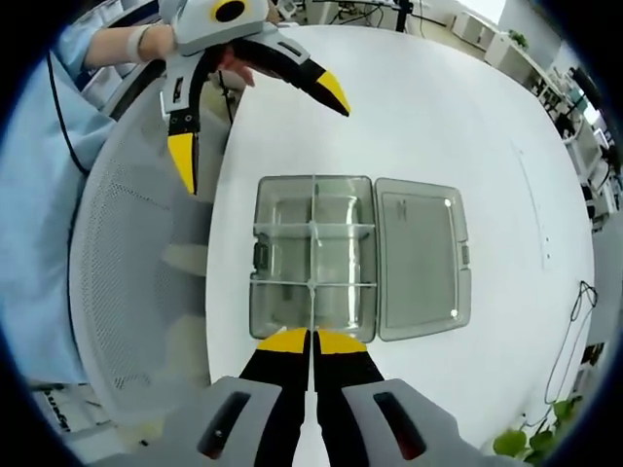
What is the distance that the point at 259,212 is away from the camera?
0.652 feet

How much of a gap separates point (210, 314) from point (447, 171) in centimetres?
37.1

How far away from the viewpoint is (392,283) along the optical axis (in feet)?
0.618

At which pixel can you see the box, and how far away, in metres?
(283, 255), 0.229 metres

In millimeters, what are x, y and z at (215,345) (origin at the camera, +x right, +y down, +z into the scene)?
(-120, 134, 211)

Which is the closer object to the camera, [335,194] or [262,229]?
[262,229]

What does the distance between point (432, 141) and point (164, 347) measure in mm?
478

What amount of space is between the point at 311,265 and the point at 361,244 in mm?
59

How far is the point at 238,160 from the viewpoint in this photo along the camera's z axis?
0.864 feet

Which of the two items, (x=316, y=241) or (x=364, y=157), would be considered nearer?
(x=316, y=241)

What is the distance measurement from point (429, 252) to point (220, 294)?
0.243 m

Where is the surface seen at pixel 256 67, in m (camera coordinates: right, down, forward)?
(-0.056, -0.171, 0.148)

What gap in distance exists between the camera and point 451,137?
0.825ft

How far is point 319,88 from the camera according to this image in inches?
5.82

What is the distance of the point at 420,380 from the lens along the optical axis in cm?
18.3

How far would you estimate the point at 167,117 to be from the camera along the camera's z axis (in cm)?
10.9

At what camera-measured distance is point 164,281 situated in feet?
0.760

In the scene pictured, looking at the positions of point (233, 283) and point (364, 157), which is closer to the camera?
point (233, 283)
